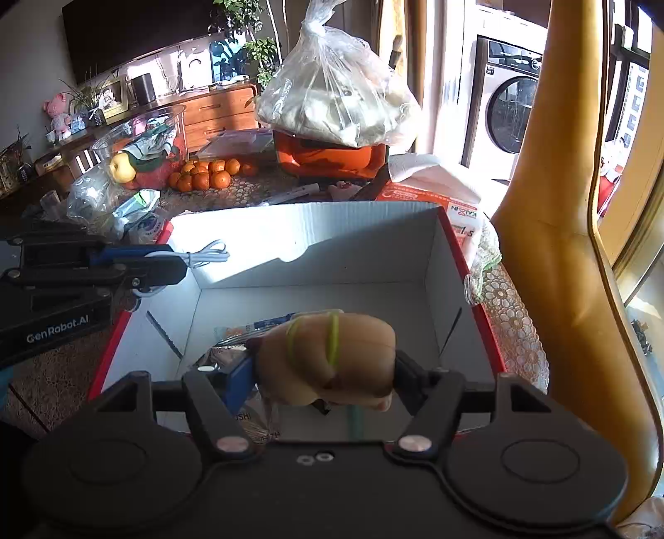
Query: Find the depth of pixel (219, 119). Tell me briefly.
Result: The depth is 1.490 meters.
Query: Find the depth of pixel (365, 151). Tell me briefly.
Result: The depth is 0.461 meters.
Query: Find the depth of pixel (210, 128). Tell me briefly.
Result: The depth is 1.519 meters.
